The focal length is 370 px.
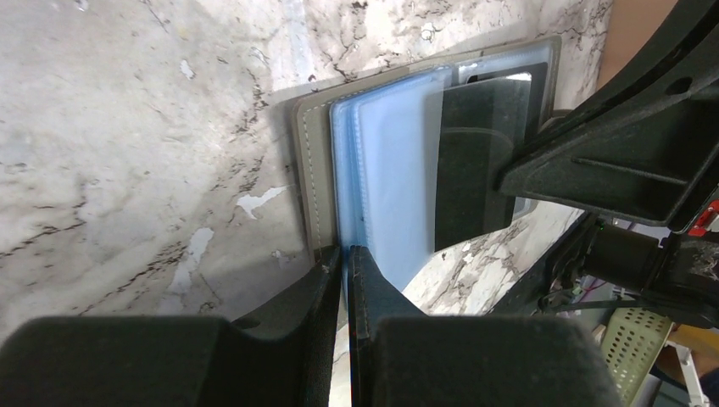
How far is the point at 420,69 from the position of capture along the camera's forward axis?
0.151m

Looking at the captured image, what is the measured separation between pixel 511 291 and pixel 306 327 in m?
0.291

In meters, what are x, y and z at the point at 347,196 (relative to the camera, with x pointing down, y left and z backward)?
(-0.004, 0.006, -0.134)

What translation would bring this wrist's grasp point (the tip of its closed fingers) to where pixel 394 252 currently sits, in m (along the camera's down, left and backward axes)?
(0.001, -0.021, -0.014)

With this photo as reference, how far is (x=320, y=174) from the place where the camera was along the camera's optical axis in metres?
0.126

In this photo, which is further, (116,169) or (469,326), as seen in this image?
(116,169)

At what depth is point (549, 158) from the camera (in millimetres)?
175

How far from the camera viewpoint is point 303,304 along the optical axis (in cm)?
8.6

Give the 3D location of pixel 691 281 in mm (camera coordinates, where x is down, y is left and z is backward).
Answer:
(65, -292, -323)

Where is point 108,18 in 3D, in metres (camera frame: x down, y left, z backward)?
(-0.043, 0.057, -0.082)

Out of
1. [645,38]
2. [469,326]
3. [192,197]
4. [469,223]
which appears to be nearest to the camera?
[469,326]

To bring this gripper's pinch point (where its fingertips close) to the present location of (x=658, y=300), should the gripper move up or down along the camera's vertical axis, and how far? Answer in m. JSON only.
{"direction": "down", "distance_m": 0.069}

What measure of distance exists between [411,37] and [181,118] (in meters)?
0.095

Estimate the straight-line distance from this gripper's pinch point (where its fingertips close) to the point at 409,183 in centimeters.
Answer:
4.0

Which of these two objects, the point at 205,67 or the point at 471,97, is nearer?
the point at 205,67

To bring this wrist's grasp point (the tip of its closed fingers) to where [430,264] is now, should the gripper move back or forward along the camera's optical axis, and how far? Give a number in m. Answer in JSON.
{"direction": "forward", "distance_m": 0.062}

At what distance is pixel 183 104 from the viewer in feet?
0.321

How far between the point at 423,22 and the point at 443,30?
1.4 centimetres

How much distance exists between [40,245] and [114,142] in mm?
29

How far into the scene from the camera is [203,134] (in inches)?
4.07

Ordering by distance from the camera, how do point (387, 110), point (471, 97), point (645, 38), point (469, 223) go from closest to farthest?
1. point (387, 110)
2. point (471, 97)
3. point (469, 223)
4. point (645, 38)

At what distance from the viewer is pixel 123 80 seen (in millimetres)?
87

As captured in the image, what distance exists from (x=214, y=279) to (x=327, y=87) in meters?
0.075

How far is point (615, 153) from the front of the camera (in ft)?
0.561

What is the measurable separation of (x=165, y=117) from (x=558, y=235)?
0.364 meters

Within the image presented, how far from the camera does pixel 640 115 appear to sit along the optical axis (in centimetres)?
15.5

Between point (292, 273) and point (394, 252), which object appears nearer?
point (292, 273)
